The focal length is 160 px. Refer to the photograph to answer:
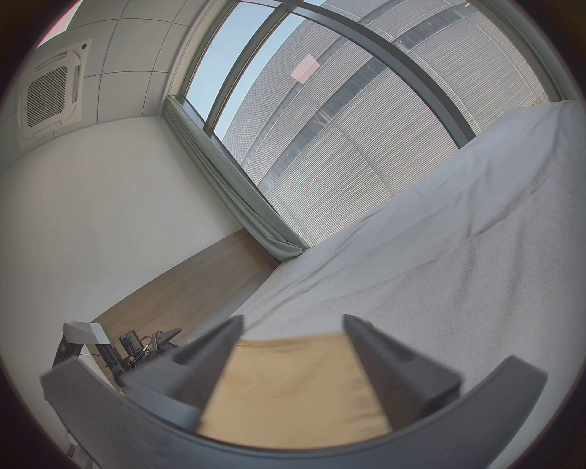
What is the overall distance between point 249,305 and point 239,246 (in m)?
0.57

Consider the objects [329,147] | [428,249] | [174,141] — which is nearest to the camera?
[428,249]

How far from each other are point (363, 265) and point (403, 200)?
409 mm

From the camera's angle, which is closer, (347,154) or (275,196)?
(347,154)

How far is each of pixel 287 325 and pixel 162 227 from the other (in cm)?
116.2

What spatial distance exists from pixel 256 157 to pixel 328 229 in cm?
85.3

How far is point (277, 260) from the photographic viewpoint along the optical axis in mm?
1424

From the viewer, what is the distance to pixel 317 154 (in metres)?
1.01

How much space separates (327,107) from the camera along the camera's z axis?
856 millimetres

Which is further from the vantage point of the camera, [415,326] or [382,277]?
[382,277]

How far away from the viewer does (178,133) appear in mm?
1344

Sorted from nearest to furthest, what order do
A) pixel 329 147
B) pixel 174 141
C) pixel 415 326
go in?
pixel 415 326 < pixel 329 147 < pixel 174 141

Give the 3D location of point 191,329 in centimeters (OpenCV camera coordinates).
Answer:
(-60.2, 55.9, 75.5)

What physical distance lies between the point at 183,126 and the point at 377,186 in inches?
76.88

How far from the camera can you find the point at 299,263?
0.95m

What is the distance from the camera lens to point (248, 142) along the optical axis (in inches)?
48.77

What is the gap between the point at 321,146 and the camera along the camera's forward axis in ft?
3.21

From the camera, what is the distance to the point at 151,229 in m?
0.91

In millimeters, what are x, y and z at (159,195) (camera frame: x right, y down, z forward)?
(-1105, -325, 1053)

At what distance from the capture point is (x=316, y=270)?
641 millimetres

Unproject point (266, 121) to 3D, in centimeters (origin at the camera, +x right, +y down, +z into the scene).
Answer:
(-20.3, -90.6, 108.6)

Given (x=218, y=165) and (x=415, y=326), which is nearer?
(x=415, y=326)

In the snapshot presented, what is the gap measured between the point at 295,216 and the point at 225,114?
126.2cm
